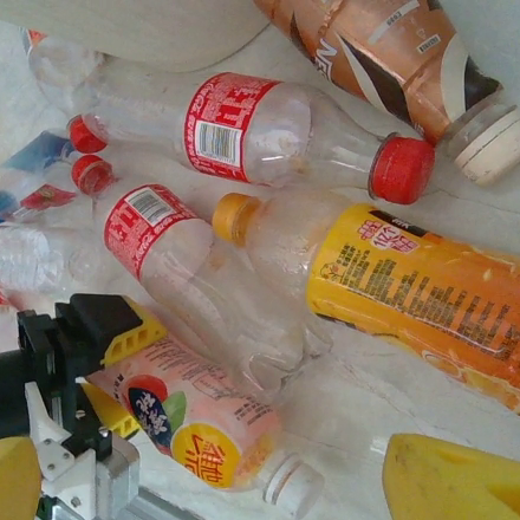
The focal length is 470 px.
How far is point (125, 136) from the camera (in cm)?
34.9
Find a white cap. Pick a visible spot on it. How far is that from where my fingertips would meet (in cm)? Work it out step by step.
Where the fingertips would meet: at (209, 460), depth ≈ 9.3 cm
White cap: at (513, 136), depth ≈ 19.7 cm
Ahead = object depth - fingertip depth = 19.7 - 9.3 = 10.4 cm
Right of the fingertips ≈ 13.2 cm
Down from the fingertips ≈ -9.9 cm
Total distance = sqrt(ahead^2 + right^2 + down^2) = sqrt(10.4^2 + 13.2^2 + (-9.9)^2) = 19.5 cm
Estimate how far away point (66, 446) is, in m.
0.239
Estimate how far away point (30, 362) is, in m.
0.277
